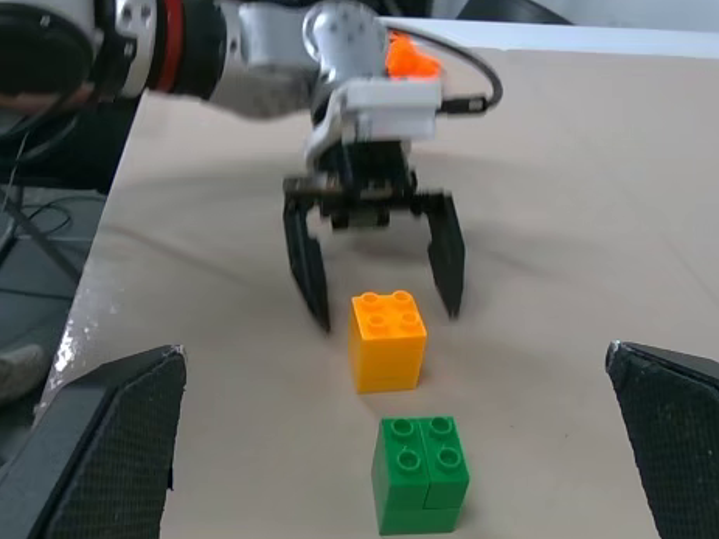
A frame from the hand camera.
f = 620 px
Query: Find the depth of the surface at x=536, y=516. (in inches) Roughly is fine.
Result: 10
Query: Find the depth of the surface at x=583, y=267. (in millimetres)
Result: 398
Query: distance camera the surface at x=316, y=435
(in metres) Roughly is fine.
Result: 0.28
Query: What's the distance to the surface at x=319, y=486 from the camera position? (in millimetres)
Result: 256
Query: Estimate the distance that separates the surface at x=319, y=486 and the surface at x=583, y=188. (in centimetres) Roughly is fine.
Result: 33
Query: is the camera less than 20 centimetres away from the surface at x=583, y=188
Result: no
